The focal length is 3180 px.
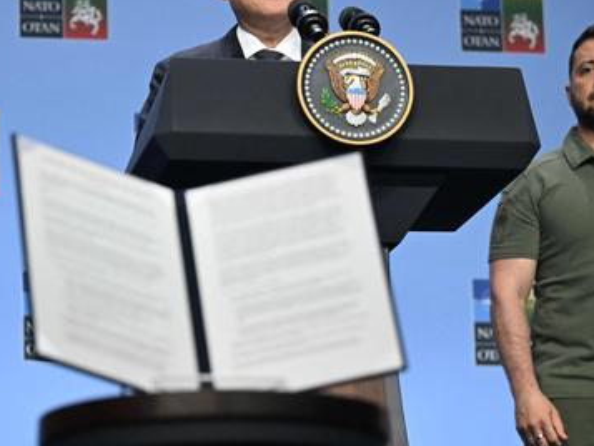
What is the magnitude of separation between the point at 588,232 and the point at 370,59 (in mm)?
1965

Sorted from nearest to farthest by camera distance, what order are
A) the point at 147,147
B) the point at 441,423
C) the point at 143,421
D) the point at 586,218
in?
the point at 143,421
the point at 147,147
the point at 586,218
the point at 441,423

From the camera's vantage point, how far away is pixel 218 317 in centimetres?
303

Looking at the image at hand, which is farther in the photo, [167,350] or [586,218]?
[586,218]

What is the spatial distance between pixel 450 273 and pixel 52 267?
247 inches

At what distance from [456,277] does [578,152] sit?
7.98 feet

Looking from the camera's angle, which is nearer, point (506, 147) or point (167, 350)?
point (167, 350)

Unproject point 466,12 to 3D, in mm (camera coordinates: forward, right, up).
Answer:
(9497, 506, 628)

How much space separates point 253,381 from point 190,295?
0.20 m

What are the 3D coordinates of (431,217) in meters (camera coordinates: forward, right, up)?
(5.03, 0.21, 0.01)

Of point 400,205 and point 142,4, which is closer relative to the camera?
point 400,205

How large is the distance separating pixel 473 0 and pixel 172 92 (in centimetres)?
509

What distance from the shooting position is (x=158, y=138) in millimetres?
4437

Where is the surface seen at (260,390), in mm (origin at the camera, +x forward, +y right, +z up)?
(2863, -33, -150)

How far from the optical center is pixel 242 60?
463 centimetres

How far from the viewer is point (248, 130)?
14.7 feet

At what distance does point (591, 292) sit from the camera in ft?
21.4

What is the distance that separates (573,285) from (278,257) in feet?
11.7

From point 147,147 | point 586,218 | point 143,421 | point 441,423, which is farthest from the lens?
point 441,423

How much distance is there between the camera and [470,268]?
30.2ft

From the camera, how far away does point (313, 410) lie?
2853 mm

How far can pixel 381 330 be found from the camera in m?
3.05

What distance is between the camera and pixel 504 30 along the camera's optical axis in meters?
9.47
